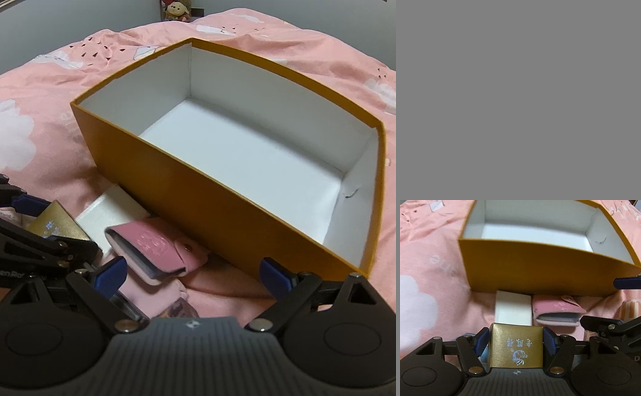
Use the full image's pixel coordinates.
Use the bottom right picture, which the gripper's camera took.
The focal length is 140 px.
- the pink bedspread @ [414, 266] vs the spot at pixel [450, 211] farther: The spot at pixel [450, 211].
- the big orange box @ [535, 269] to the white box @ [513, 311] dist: 7 cm.
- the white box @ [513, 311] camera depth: 22 cm.
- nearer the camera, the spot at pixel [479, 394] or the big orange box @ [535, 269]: The spot at pixel [479, 394].
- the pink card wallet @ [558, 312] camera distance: 18 cm.
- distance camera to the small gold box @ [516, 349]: 12 cm.
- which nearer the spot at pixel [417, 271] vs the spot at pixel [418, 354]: The spot at pixel [418, 354].
